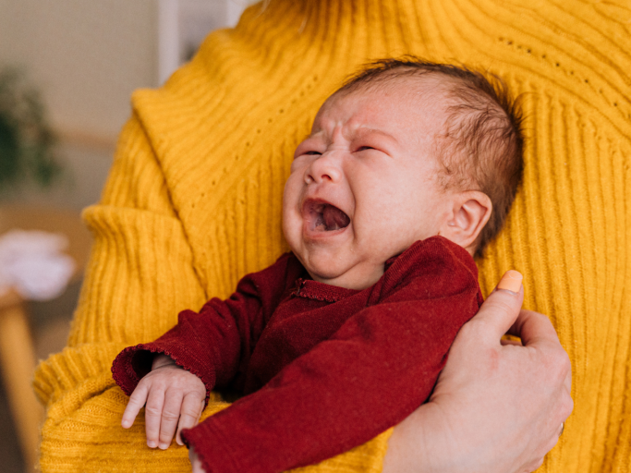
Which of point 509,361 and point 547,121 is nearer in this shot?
point 509,361

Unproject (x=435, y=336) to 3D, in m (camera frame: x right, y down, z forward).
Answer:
(0.15, 0.13, 0.69)

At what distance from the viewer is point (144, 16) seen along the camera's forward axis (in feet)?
9.70

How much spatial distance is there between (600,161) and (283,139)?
0.59 meters

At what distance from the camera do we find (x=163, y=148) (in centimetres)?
107

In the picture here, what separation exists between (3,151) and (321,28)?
9.15 feet

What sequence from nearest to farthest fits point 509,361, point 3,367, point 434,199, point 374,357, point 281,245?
1. point 374,357
2. point 509,361
3. point 434,199
4. point 281,245
5. point 3,367

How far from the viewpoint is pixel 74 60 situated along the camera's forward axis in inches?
135

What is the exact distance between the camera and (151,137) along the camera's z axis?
1.08 metres

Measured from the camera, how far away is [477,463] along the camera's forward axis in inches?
26.7

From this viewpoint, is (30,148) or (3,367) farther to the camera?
(30,148)

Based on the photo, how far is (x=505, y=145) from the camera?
3.09 feet

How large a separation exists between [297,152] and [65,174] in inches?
121

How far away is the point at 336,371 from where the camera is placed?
60 centimetres

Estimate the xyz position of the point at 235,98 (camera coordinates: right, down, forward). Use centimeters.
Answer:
(-17, -29, 113)

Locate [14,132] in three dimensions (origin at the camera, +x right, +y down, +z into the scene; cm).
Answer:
(-188, -65, 330)

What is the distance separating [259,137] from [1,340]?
181 centimetres

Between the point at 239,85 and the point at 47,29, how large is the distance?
3.10 meters

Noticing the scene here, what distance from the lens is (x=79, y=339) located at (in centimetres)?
102

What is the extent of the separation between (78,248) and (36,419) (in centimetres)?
80

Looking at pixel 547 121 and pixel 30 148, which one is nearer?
pixel 547 121

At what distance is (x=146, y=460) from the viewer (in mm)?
735

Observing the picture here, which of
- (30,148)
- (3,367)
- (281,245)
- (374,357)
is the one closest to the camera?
(374,357)
